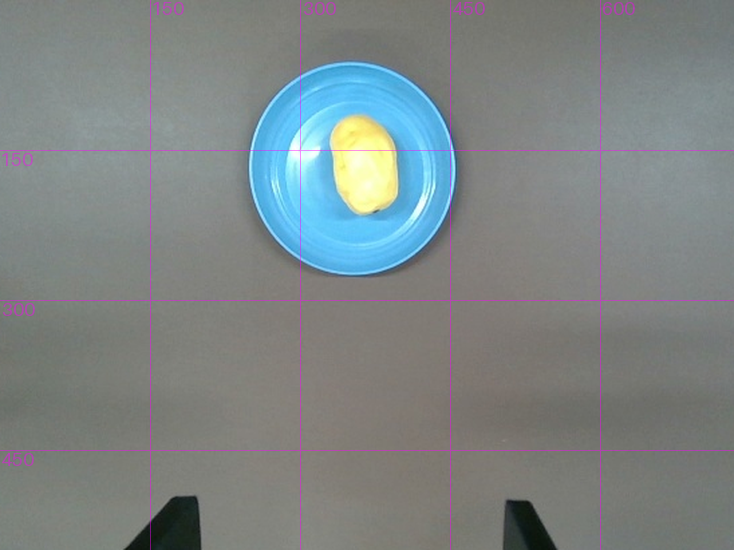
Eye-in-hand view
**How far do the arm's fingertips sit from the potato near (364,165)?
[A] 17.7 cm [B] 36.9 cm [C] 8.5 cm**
B

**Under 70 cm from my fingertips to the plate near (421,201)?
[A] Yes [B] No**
A

